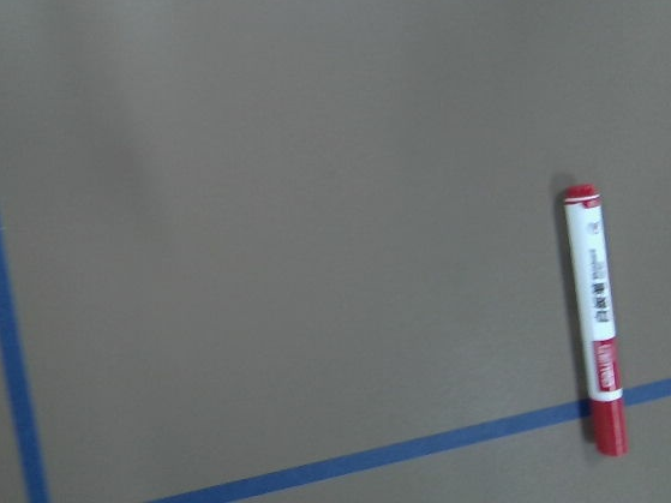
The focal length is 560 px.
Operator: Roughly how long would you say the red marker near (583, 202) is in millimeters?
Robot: 147
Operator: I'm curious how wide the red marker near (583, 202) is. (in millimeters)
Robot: 17
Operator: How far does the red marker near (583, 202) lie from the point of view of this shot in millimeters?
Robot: 289
